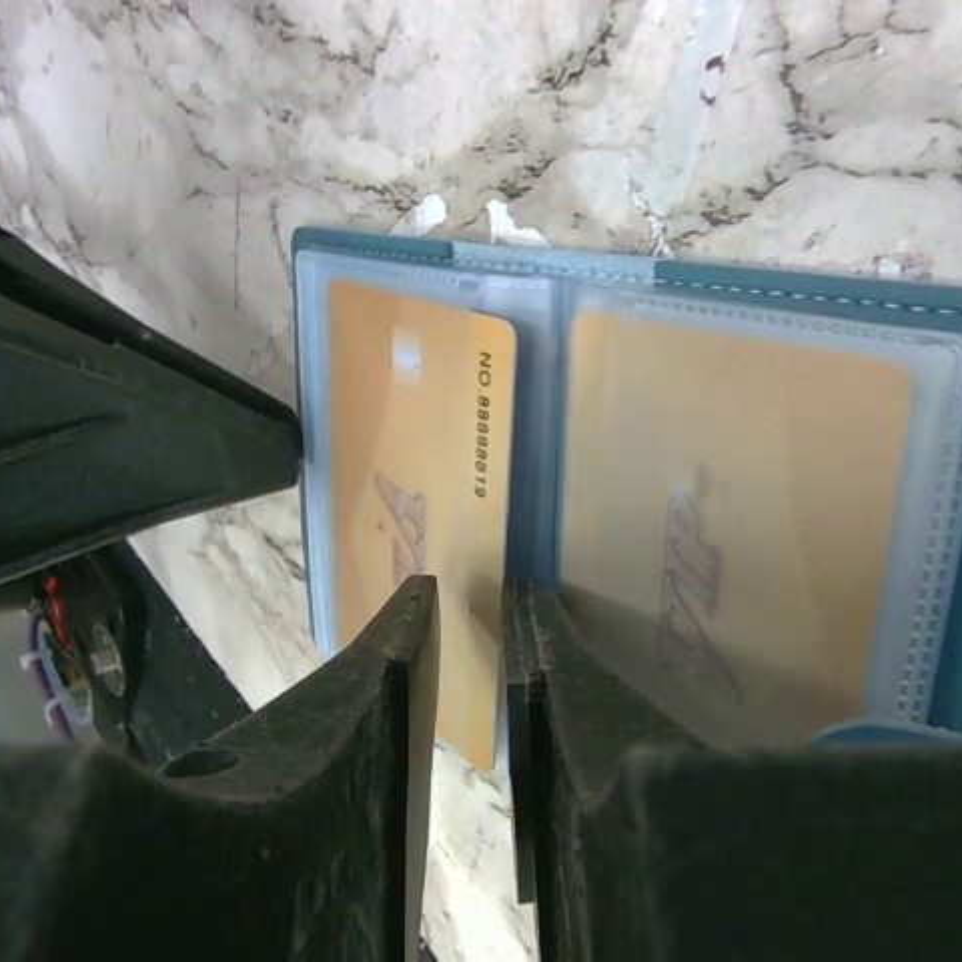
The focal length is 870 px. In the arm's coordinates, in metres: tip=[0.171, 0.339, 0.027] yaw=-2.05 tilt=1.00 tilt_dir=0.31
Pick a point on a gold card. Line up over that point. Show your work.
Gold card: pixel (734, 431)
Spot straight below the gripper: (490, 588)
Offset right in the image ≈ 0.044 m
Offset up in the image ≈ 0.033 m
Image right, in the arm's axes = (cos(yaw), sin(yaw)) = (cos(-2.05), sin(-2.05)) = (-0.461, -0.887)
Image up, in the arm's axes = (-sin(yaw), cos(yaw)) = (0.887, -0.461)
Move = offset right * image right + offset up * image up = 0.044 * (-0.461, -0.887) + 0.033 * (0.887, -0.461) = (0.009, -0.054) m
Target = tip + move = (0.171, 0.339) + (0.009, -0.054) = (0.180, 0.285) m
Length of the move = sqrt(0.009^2 + (-0.054)^2) = 0.055 m
Lined up to begin with (within 0.02 m)? 0.055 >= 0.02, so no
